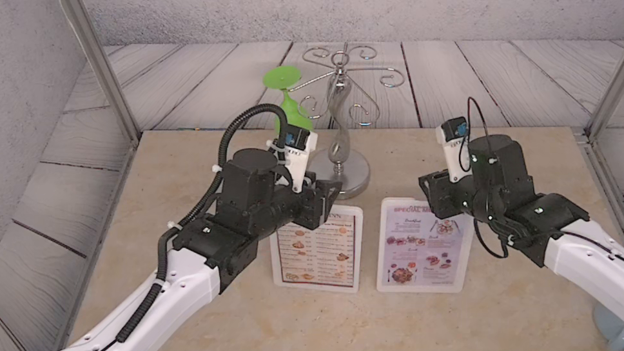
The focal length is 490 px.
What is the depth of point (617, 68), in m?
1.12
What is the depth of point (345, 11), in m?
1.03
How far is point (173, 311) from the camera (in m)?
0.50
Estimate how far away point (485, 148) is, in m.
0.62
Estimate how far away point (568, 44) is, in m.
1.09
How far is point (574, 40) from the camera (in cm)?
108.4
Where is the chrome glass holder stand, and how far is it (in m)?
(345, 168), 1.135 m
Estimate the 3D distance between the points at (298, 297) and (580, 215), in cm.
56.2
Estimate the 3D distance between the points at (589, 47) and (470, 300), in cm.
62.7
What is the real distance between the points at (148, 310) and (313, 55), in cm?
64.3
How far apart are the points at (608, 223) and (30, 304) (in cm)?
116.1
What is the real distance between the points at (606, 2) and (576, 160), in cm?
37.1
